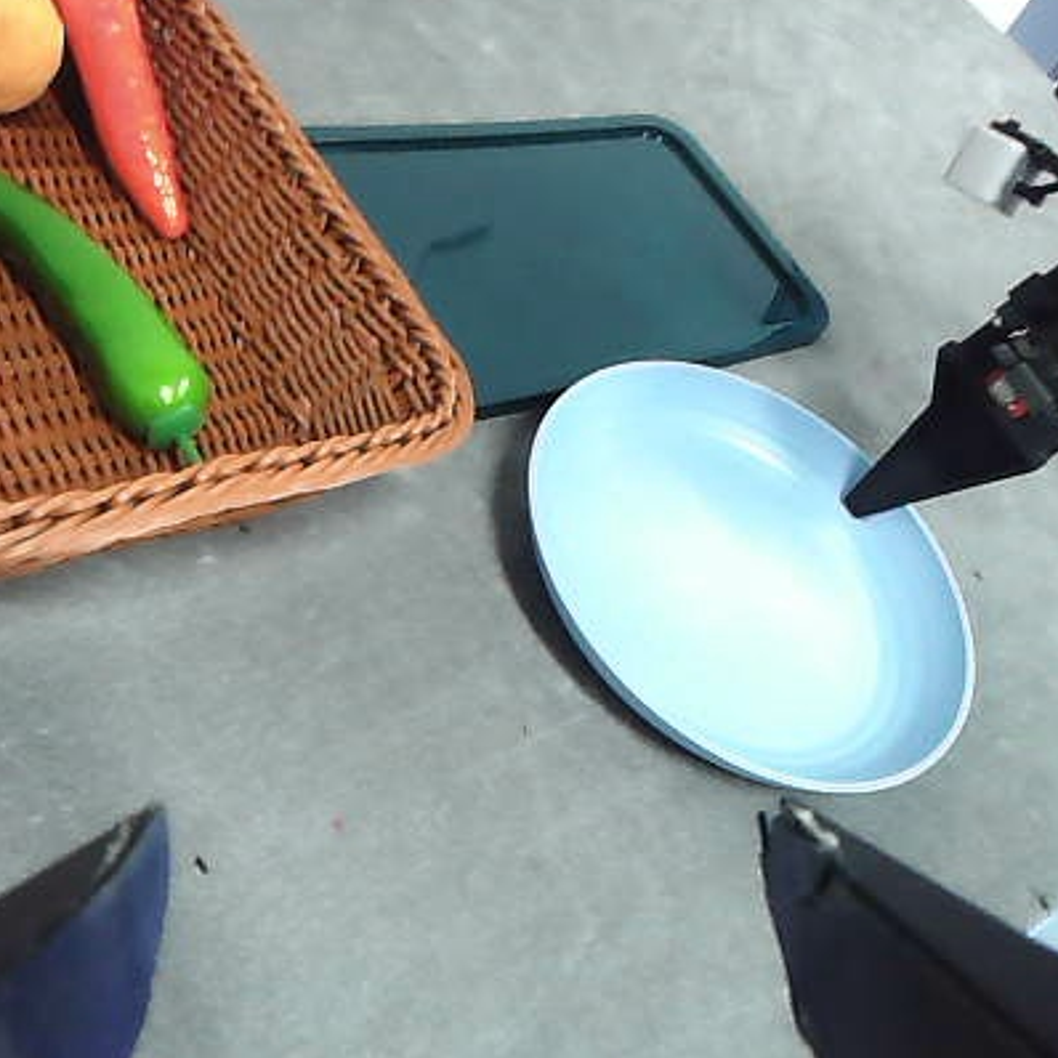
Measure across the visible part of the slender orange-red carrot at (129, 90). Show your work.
True size ~ 2.7 cm
Opposite edges: (87, 106), (157, 80)
Apparent size = sqrt((157 - 87)**2 + (106 - 80)**2) = 75 px
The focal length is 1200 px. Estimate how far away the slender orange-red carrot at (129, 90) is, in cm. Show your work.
Depth = focal length * true size / apparent size = 1200 * 2.7 / 75 = 43.2 cm
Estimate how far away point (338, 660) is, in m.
0.394
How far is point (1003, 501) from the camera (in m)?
0.603
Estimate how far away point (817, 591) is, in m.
0.506
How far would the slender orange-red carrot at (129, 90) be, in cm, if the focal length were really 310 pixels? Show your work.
Depth = focal length * true size / apparent size = 310 * 2.7 / 75 = 11.2 cm
